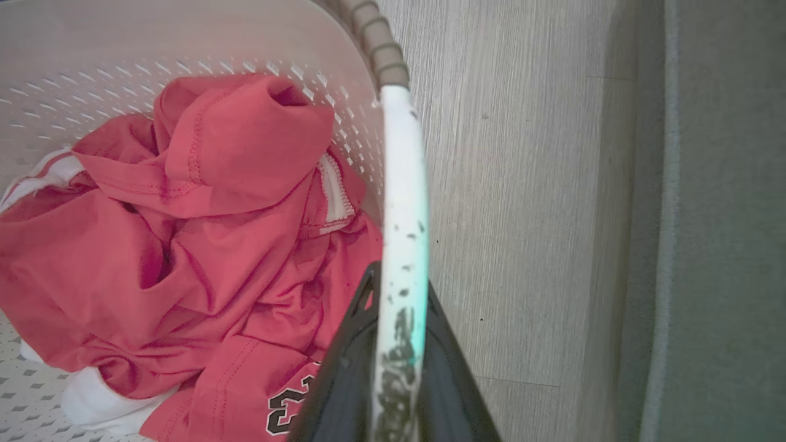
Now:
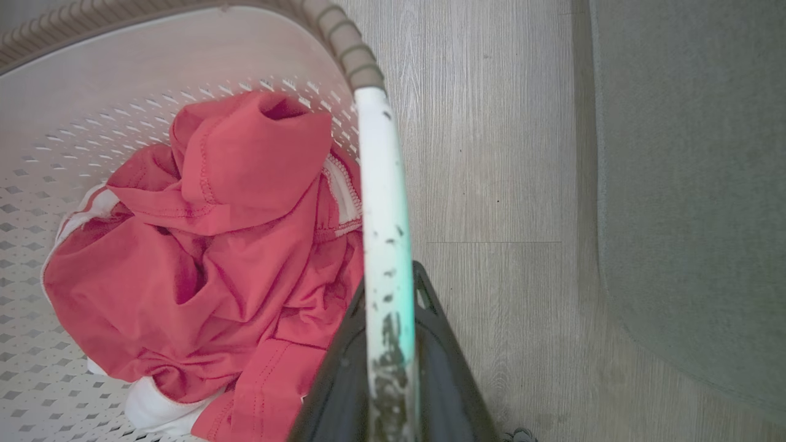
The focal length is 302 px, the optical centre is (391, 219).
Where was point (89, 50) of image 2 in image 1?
out of view
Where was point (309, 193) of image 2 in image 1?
moved
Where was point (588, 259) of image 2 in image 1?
[597, 423]
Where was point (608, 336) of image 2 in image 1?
out of view
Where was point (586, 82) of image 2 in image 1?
[616, 174]
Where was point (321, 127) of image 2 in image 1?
moved
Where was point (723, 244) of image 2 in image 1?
out of view
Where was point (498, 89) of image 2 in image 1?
[498, 166]
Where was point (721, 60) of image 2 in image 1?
out of view
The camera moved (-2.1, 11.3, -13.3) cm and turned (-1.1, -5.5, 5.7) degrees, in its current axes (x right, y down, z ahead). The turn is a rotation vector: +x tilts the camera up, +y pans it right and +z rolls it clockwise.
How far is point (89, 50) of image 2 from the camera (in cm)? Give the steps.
In image 1: out of view, so can't triangulate
Depth by eye ≈ 14.0 cm
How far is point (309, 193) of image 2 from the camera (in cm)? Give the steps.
In image 1: it moved, so can't triangulate
Depth by eye ≈ 17.4 cm
